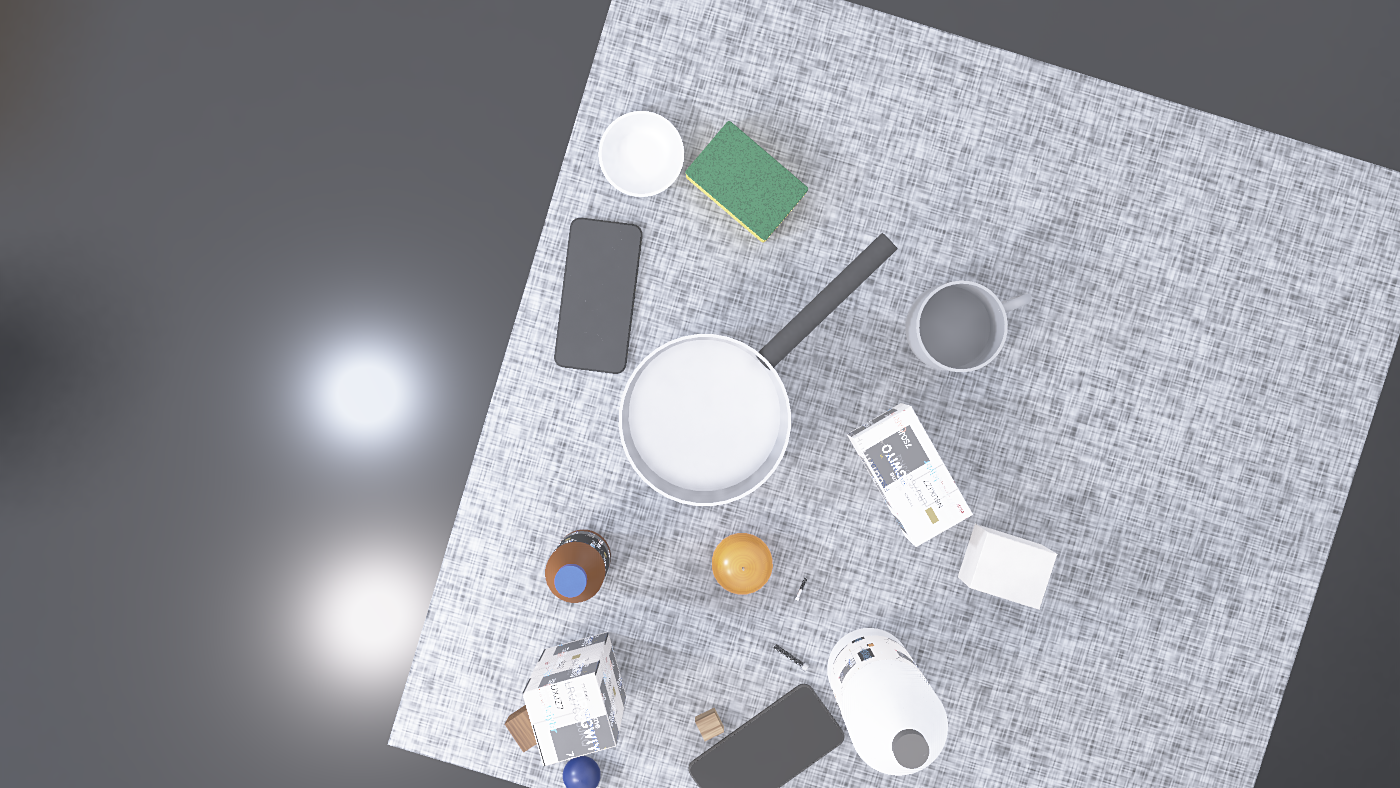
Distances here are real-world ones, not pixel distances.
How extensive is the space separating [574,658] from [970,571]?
1.345ft

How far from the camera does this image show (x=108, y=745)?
7.262ft

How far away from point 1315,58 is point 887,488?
1.17 m

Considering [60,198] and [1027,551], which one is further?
[60,198]

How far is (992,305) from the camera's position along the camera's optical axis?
1.49m

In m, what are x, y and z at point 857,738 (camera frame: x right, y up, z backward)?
(0.140, -0.307, -1.311)

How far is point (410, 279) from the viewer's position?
2.19 m

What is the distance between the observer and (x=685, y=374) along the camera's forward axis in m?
1.54

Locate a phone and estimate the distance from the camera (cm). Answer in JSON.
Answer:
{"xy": [771, 745], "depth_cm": 154.6}

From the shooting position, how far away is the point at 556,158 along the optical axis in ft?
7.16

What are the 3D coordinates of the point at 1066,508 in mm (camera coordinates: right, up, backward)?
(385, -120, -1546)

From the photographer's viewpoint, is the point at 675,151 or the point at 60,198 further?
the point at 60,198

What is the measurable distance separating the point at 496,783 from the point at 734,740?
2.575 ft

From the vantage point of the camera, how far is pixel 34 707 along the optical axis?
7.255ft

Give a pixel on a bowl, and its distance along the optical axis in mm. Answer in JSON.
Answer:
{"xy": [641, 153], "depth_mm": 1528}

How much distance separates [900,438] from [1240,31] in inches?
43.17

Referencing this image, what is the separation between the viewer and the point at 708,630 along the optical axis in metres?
1.55

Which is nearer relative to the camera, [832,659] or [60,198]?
[832,659]

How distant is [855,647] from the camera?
1479mm
